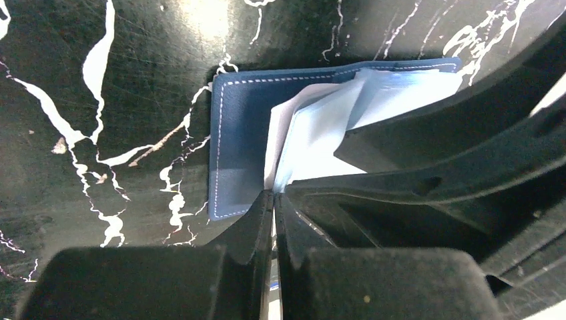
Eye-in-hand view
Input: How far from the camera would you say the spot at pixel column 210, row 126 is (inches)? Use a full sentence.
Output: The z-distance from the camera to the spot at pixel column 210, row 126 is 5.3 inches.
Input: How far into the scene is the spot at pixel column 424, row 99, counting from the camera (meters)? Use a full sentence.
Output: The distance between the lens and the spot at pixel column 424, row 99 is 0.183 meters.
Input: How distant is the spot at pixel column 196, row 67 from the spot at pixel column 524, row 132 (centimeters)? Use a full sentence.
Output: The real-world distance between the spot at pixel column 524, row 132 and the spot at pixel column 196, row 67 is approximately 10.7 centimeters.
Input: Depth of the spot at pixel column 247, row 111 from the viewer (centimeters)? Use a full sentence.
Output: The spot at pixel column 247, row 111 lies at roughly 13.8 centimeters from the camera.
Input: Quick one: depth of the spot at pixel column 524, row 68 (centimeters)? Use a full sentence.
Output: The spot at pixel column 524, row 68 has a depth from the camera of 10.9 centimeters.
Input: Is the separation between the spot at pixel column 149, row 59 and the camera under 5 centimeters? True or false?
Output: False
